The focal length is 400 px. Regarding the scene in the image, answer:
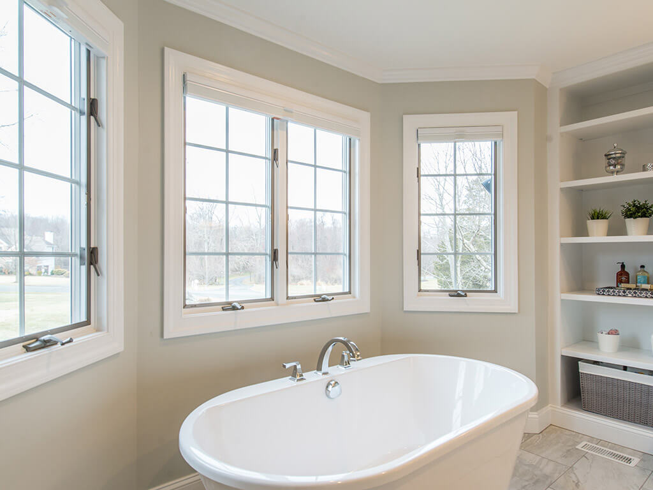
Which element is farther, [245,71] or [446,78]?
[446,78]

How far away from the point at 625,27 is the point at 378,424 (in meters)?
2.67

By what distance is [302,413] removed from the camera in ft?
6.28

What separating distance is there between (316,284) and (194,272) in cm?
83

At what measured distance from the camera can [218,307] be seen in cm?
213

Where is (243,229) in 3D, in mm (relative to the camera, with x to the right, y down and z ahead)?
(-469, -89, 2266)

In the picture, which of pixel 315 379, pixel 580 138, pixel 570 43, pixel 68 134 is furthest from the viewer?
pixel 580 138

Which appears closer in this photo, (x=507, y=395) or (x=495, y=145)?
(x=507, y=395)

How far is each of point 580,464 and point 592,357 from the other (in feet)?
2.39

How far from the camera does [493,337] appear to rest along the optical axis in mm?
2805

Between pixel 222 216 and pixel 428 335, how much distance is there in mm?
1667

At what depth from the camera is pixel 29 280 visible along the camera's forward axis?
1291 mm

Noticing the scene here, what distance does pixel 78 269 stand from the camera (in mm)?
1559

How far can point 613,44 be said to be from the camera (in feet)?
8.22

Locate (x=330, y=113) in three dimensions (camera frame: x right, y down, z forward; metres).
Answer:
(0.02, -0.85, 2.58)

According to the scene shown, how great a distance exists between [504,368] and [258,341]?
1348mm

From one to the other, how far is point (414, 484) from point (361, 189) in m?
1.86

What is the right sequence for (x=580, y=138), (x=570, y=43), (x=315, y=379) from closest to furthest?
(x=315, y=379) → (x=570, y=43) → (x=580, y=138)

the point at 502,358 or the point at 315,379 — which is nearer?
the point at 315,379

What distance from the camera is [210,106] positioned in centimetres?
214

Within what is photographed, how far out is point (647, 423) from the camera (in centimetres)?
254

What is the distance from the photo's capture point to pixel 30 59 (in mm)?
1293

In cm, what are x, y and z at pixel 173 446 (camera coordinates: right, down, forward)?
(-74, 98, 194)
